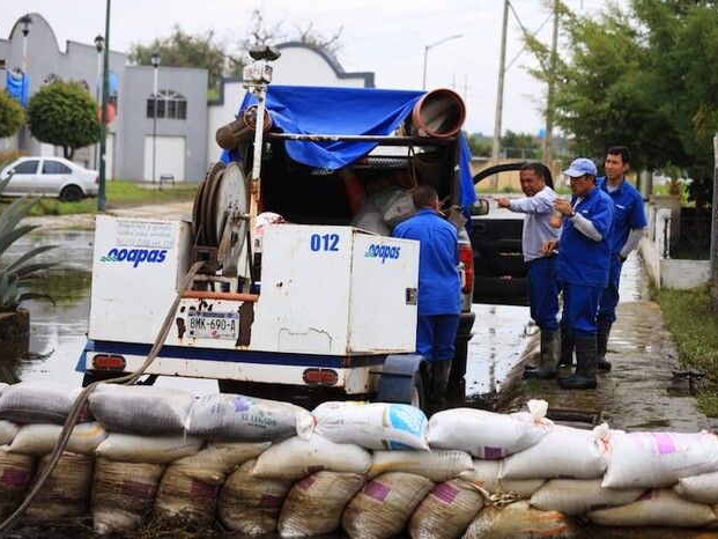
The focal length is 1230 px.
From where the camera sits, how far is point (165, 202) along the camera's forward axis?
42703 millimetres

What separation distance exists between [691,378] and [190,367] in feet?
12.9

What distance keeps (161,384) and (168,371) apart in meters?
3.01

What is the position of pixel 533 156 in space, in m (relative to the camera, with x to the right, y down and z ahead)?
(10.94, -7.07, 77.22)

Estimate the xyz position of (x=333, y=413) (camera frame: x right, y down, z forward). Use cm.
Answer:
(-13, 71, 608)

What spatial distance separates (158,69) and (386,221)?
2079 inches

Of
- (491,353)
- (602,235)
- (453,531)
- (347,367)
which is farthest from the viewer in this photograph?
(491,353)

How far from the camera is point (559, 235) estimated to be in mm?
9762

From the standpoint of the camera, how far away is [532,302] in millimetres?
9700

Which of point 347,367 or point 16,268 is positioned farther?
point 16,268

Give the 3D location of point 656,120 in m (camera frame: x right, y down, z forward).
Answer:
(4.87, -2.43, 20.18)

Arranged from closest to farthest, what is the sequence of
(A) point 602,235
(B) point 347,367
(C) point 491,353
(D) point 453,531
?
(D) point 453,531
(B) point 347,367
(A) point 602,235
(C) point 491,353

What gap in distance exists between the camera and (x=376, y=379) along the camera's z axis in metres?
7.53

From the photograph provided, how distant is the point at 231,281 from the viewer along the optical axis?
756 centimetres

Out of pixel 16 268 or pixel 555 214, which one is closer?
pixel 555 214

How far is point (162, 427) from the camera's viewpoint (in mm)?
6069

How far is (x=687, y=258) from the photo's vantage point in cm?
1947

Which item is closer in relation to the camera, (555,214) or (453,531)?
(453,531)

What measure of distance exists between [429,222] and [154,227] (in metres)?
1.88

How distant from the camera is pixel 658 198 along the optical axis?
22284mm

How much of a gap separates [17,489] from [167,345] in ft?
4.45

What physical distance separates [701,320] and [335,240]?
23.0 feet

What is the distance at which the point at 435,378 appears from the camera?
27.8 feet
